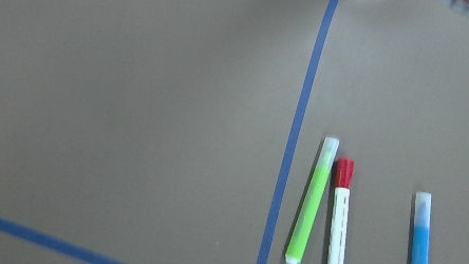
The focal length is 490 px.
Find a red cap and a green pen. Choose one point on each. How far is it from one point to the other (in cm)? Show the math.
Red cap: at (345, 164), depth ≈ 51.1 cm
Green pen: at (299, 240), depth ≈ 48.0 cm
Offset in the image plane ≈ 8.8 cm
Depth offset = 51.1 − 48.0 = 3.1 cm
Total distance = √(offset in the image plane² + depth offset²) = √(8.8² + 3.1²) = 9.3 cm
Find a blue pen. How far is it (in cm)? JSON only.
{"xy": [423, 200], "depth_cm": 52.3}
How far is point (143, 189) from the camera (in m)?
0.469
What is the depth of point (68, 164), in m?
0.461
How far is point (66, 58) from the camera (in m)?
0.487
